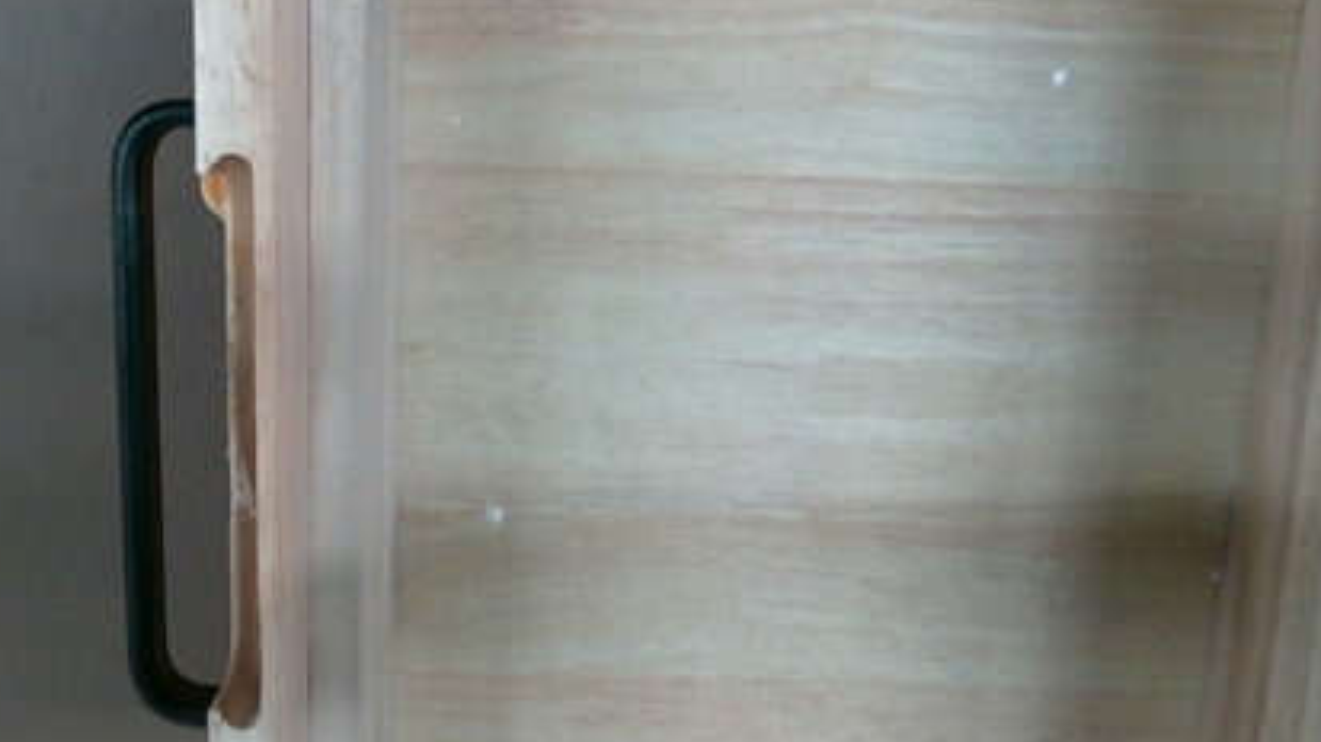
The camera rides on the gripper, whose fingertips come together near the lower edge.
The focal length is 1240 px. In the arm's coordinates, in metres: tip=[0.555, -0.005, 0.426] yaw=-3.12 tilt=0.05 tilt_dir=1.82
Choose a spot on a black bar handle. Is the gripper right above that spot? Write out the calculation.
Black bar handle: pixel (139, 417)
Where the gripper would land: (518, 357)
Error right in the image ≈ -0.097 m
Error up in the image ≈ -0.002 m
Image right, in the arm's axes = (cos(yaw), sin(yaw)) = (cos(-3.12), sin(-3.12)) = (-1.000, -0.022)
Image up, in the arm's axes = (-sin(yaw), cos(yaw)) = (0.022, -1.000)
Move = error right × image right + error up × image up = -0.097 × (-1.000, -0.022) + (-0.002) × (0.022, -1.000) = (0.097, 0.004) m
Target = tip + move = (0.555, -0.005) + (0.097, 0.004) = (0.652, -0.001) m
Distance to move = √(0.097² + 0.004²) = 0.097 m
Lined up (within 0.02 m)? 0.097 ≥ 0.02, so no
